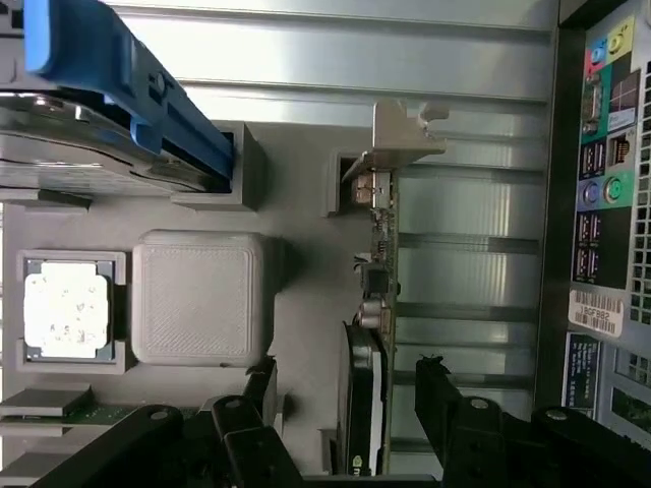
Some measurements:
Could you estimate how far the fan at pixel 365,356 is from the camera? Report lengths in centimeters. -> 15.2 cm.
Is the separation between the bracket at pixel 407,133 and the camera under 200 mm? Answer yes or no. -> Yes.
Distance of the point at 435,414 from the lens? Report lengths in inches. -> 4.6 in.
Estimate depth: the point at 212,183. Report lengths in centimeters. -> 17.5 cm.
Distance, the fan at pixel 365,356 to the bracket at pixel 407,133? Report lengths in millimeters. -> 87 mm.
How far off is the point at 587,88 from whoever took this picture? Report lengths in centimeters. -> 20.4 cm.
